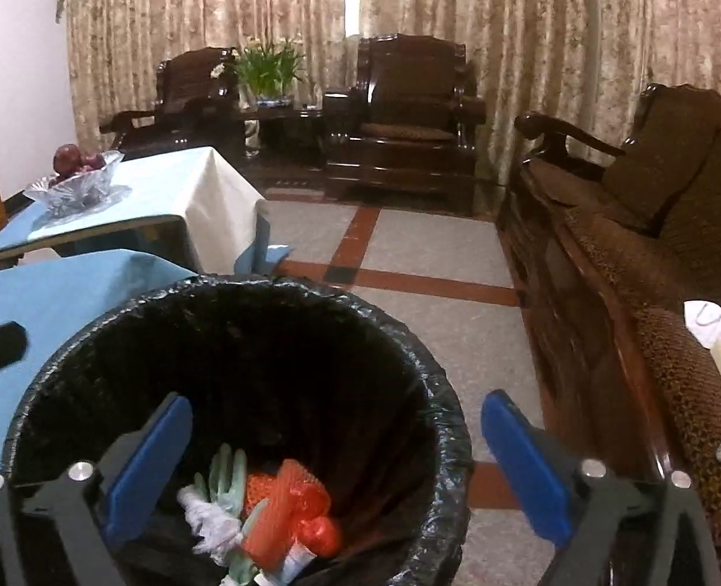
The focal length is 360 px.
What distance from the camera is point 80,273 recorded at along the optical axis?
39.9 cm

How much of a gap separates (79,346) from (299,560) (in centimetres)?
30.5

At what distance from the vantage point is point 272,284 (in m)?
0.329

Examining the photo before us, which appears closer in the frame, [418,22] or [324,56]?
[418,22]

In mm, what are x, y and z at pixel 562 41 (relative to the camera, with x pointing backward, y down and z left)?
(-1790, -1762, -1474)

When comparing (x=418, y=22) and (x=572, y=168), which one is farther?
(x=418, y=22)

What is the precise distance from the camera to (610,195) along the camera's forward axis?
1.258 m

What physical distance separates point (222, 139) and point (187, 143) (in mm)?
327

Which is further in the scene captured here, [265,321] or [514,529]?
[514,529]

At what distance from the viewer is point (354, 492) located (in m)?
0.331

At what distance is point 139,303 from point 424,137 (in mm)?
1751

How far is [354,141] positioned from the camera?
5.770 feet

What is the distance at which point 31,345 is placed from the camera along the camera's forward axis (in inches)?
10.82

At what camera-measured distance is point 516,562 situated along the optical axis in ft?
1.608

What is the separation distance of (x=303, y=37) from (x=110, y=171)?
215.9 cm

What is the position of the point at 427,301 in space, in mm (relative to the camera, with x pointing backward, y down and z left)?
(-1217, 29, -229)

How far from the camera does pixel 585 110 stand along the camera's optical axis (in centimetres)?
202.4

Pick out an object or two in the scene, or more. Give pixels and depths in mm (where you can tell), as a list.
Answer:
- white cap [286,572]: 295 mm
- tiled floor [430,243]: 1564 mm
- brown sofa [689,220]
- potted plant [272,67]: 1773 mm
- orange-red plastic bag [295,508]: 325 mm
- round trash bin [430,390]: 234 mm
